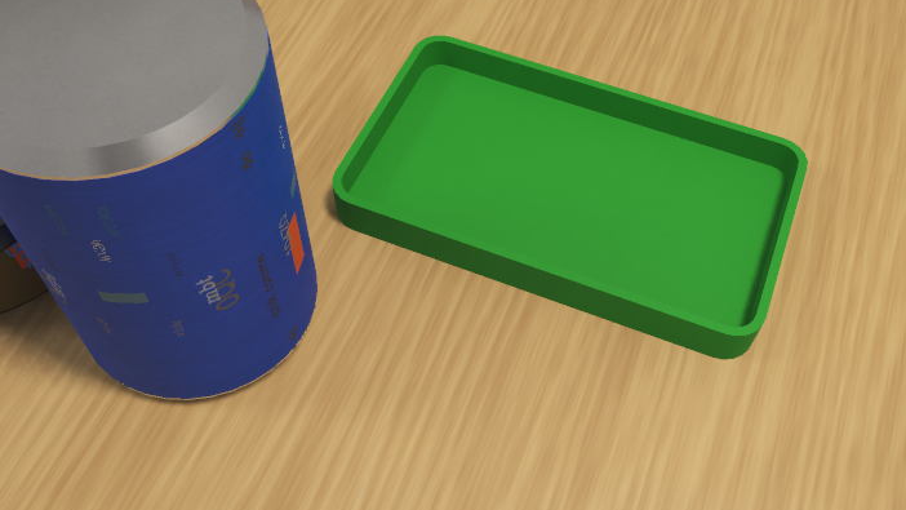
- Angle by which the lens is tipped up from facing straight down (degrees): 35°
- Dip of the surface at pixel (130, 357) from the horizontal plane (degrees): 90°
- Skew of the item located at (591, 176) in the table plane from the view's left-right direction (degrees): 23°
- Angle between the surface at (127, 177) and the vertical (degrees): 2°
